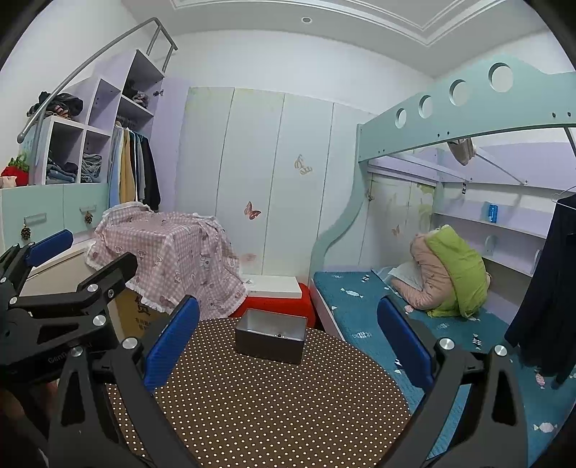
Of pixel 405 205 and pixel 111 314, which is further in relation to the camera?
pixel 405 205

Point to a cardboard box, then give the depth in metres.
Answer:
(136, 317), 0.956 metres

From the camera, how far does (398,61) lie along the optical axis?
150.1 cm

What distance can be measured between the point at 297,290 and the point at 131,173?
1.33 metres

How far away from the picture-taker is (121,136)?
0.94m

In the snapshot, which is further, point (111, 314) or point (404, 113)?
point (404, 113)

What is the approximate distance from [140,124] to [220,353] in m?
1.75

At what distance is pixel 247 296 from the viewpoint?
1.42 metres

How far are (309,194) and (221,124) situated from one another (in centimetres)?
86.6

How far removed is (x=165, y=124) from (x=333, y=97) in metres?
1.35

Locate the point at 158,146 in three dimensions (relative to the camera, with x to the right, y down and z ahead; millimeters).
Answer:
(-973, -665, 1380)

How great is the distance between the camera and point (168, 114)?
134.1 cm

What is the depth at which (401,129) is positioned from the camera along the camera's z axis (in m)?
1.00

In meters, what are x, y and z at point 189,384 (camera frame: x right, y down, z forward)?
(-0.178, 0.272, 0.306)

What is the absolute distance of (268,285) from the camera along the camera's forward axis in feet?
5.09

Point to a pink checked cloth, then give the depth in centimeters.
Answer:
(169, 259), 86.3 centimeters

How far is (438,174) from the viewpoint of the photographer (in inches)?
67.04

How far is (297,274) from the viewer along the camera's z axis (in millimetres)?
1778

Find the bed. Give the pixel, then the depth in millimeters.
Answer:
[363, 306], 1244 millimeters

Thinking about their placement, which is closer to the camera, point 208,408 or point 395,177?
point 208,408
